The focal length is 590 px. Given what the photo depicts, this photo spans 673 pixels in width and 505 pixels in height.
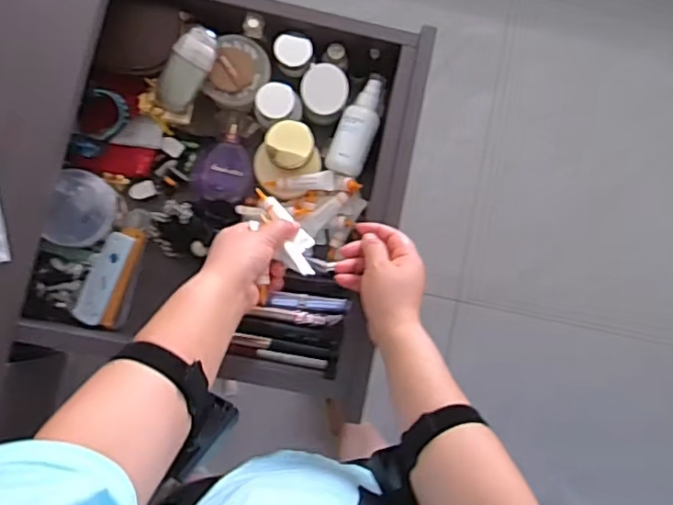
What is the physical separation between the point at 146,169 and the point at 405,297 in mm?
359

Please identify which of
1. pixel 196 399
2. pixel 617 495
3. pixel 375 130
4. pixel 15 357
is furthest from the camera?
pixel 617 495

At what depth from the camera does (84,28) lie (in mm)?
637

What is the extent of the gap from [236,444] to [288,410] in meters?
0.137

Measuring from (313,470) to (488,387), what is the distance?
1.753 m

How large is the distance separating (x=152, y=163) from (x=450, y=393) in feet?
1.456

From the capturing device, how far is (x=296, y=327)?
70.2 centimetres

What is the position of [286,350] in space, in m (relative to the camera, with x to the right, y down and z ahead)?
(-0.058, 0.115, 0.717)

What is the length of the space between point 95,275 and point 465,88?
3.506 feet

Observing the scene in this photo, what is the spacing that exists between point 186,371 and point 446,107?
120.0 cm

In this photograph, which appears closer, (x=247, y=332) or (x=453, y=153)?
(x=247, y=332)

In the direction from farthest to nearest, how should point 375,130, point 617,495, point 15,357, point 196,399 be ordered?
1. point 617,495
2. point 375,130
3. point 15,357
4. point 196,399

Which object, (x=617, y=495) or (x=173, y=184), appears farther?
(x=617, y=495)

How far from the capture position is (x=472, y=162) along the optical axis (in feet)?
4.708

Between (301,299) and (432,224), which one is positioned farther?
(432,224)

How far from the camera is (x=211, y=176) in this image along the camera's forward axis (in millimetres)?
724

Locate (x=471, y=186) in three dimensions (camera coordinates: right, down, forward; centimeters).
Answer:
(33.5, -16.3, 144.3)

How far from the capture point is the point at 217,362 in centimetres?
49.6

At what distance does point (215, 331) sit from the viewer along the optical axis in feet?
1.629

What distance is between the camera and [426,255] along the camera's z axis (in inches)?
59.21

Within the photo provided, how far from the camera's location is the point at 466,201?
1451 millimetres

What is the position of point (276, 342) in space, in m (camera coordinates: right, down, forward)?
(-0.069, 0.106, 0.714)

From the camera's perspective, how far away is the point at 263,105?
67.1cm
